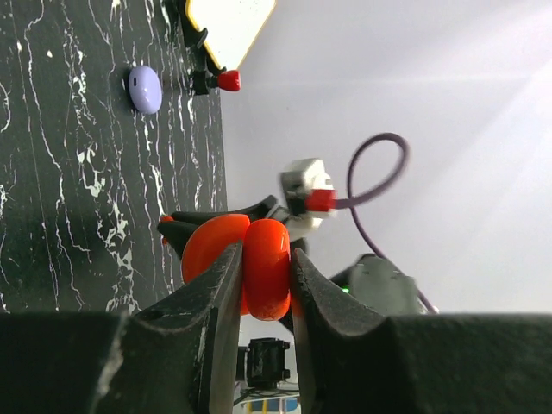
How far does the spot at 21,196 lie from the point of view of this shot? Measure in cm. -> Around 20.4cm
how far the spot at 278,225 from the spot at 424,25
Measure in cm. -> Around 81.1cm
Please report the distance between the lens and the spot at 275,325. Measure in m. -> Around 0.919m
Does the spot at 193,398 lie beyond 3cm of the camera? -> Yes
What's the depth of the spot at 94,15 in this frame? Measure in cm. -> Around 28.6cm
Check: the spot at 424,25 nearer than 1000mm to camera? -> Yes
